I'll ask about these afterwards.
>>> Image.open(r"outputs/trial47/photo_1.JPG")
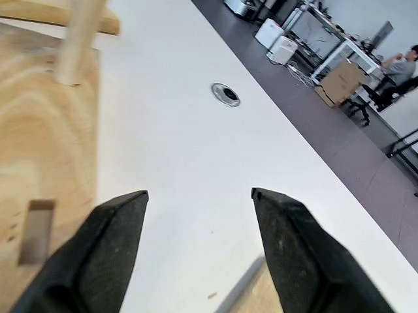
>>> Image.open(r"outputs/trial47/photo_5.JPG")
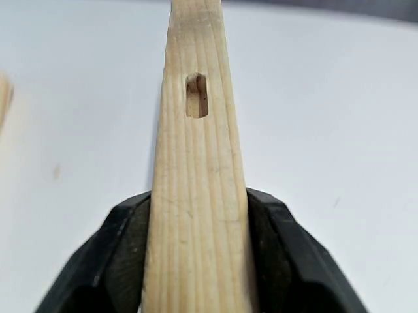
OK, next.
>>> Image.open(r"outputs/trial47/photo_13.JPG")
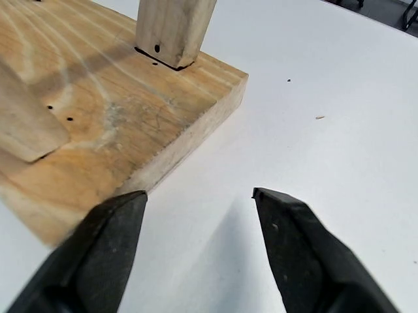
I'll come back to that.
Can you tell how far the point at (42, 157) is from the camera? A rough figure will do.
The point at (42, 157) sits about 97 mm away.

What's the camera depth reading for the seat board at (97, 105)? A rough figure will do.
It's about 118 mm away.

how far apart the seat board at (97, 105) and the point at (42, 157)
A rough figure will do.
My estimate is 42 mm.

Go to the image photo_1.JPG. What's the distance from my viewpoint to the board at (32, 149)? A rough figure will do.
The depth is 129 mm.

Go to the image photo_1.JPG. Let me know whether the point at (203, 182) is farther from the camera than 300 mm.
Nope

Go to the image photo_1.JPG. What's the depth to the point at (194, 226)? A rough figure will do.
Roughly 176 mm.

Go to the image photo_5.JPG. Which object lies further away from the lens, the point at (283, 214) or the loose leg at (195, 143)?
Farther: the loose leg at (195, 143)

